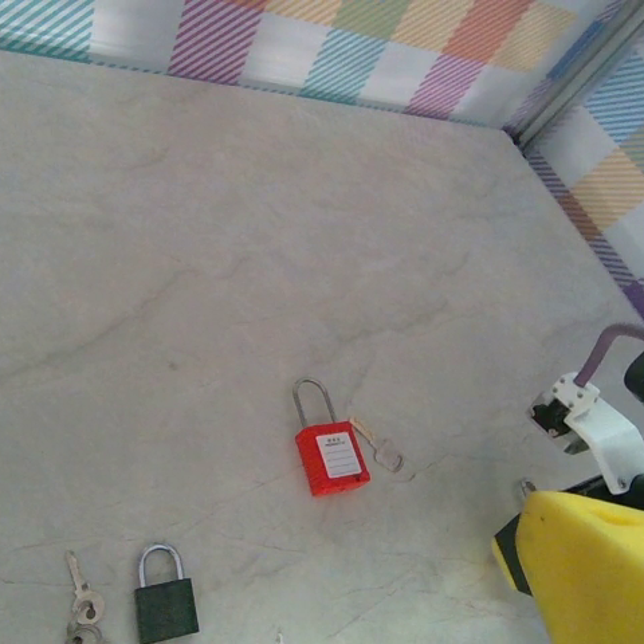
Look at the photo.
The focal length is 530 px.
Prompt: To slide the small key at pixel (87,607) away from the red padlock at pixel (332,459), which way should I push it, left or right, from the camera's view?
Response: Left

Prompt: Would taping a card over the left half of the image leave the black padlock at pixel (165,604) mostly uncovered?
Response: No

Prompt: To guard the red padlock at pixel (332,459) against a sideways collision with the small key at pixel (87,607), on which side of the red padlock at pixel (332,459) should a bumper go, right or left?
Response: Left

